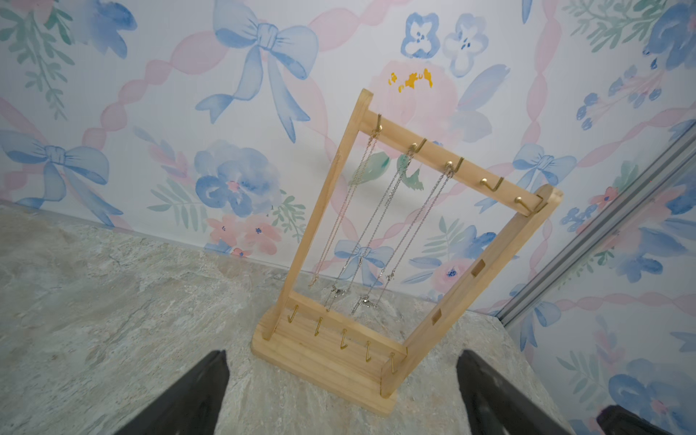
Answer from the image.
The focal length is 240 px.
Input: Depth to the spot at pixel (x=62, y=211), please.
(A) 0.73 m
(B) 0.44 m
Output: (B) 0.44 m
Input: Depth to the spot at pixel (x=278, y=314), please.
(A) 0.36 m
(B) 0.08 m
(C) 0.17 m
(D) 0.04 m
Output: (A) 0.36 m
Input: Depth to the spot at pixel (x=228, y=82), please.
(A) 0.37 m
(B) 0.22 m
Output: (A) 0.37 m
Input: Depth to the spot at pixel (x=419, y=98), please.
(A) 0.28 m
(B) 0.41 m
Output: (B) 0.41 m
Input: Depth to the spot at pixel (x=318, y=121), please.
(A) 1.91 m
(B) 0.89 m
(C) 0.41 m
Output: (C) 0.41 m
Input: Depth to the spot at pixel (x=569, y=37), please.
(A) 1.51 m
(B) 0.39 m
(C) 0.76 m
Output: (B) 0.39 m
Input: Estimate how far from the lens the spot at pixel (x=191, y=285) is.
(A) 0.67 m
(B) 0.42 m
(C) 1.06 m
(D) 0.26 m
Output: (B) 0.42 m
